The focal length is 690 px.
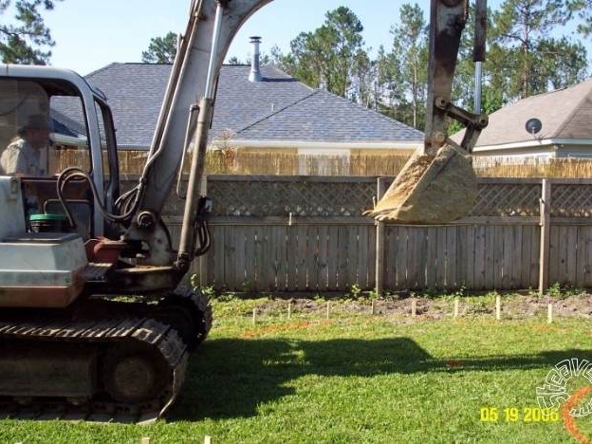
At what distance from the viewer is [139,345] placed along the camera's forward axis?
5.45 meters

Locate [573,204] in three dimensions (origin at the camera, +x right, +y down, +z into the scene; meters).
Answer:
(4.27, -0.27, 10.62)

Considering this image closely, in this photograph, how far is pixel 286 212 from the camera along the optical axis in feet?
33.6

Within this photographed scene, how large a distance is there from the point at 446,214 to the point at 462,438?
181cm

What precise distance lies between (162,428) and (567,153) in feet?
59.4

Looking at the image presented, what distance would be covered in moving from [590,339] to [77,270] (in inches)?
218

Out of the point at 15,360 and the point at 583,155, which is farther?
the point at 583,155

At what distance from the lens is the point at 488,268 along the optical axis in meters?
10.5

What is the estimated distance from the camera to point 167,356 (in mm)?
5129

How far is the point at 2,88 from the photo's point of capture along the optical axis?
18.8 ft

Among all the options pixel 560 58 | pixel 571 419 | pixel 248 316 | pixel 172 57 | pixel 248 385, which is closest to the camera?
pixel 571 419

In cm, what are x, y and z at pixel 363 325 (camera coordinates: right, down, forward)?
(84, 128, 857)

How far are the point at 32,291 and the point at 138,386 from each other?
1071mm

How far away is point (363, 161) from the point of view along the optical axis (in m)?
14.1

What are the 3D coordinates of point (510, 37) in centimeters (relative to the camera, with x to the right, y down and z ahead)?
(1319, -1132, 4243)

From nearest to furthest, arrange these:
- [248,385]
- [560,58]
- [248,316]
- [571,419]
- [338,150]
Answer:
[571,419], [248,385], [248,316], [338,150], [560,58]

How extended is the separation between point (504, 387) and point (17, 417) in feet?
12.7

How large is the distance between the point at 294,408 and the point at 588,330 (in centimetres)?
451

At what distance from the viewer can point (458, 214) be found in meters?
5.73

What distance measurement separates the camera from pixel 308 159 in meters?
13.8

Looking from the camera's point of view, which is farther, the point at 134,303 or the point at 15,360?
the point at 134,303

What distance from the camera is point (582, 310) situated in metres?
9.47

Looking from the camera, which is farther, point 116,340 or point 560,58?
point 560,58
